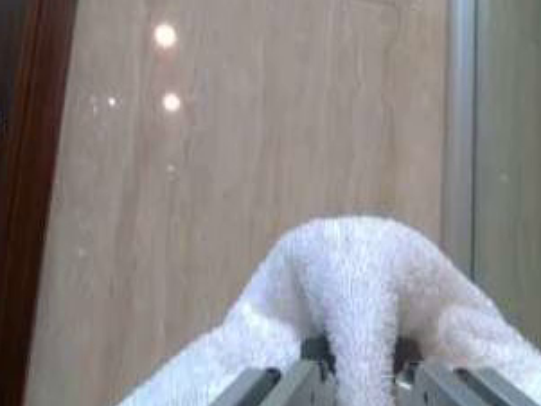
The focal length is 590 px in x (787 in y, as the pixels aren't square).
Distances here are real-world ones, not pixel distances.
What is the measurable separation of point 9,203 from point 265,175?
30.2cm

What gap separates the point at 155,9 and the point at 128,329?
309mm

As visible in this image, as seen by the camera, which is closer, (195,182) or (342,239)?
(342,239)

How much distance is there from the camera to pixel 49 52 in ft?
2.398

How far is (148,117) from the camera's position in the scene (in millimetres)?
758

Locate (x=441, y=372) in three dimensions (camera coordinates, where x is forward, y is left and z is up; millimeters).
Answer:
(160, -48, -35)

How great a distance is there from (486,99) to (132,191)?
486 millimetres

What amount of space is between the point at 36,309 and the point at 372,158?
0.443 metres

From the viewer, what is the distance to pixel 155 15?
0.776 metres

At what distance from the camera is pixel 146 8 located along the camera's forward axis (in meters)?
0.775

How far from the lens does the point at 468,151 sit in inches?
30.81

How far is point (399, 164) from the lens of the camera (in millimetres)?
802

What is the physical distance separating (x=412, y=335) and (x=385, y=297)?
16mm

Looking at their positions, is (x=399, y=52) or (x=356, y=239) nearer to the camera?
(x=356, y=239)

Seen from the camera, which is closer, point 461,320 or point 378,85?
point 461,320

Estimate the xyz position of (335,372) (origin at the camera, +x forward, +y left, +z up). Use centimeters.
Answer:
(18.5, -2.1, -4.0)

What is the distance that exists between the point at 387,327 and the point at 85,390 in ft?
1.948

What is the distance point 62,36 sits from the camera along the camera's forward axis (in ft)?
2.414

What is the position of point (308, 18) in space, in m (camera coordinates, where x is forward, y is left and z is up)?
(0.808, -0.056, 0.195)

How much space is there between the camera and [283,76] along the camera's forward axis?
0.792 m

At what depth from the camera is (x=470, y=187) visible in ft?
2.542
